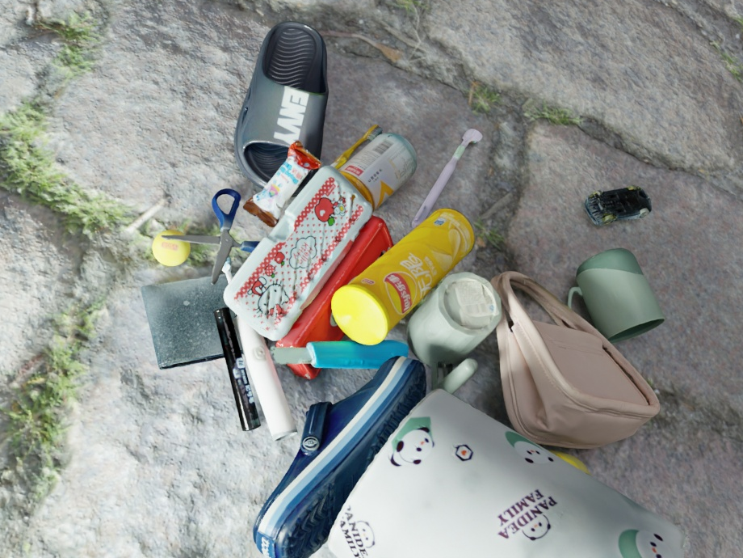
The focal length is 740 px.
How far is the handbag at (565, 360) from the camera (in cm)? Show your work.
Edge pixels: (491, 280), (634, 434)
True size across the view ~ 24.7 cm
Size in the image = sqrt((634 - 491)**2 + (434 - 280)**2) = 210 px
Depth = focal length * true size / size in the image = 740 * 24.7 / 210 = 87.0 cm
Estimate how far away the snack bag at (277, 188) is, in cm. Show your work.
Edge pixels: (309, 151), (258, 217)
True size across the view ~ 9.9 cm
Size in the image = sqrt((309 - 258)**2 + (217 - 151)**2) = 83 px
Depth = focal length * true size / size in the image = 740 * 9.9 / 83 = 88.3 cm
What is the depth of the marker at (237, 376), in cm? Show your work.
Edge pixels: (221, 307), (252, 430)
True size across the view ~ 13.3 cm
Size in the image = sqrt((252 - 221)**2 + (430 - 307)**2) = 127 px
Depth = focal length * true size / size in the image = 740 * 13.3 / 127 = 77.5 cm
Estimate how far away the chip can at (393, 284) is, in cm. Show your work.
Edge pixels: (342, 332), (461, 214)
True size across the view ~ 19.3 cm
Size in the image = sqrt((461 - 342)**2 + (332 - 214)**2) = 168 px
Depth = focal length * true size / size in the image = 740 * 19.3 / 168 = 85.0 cm
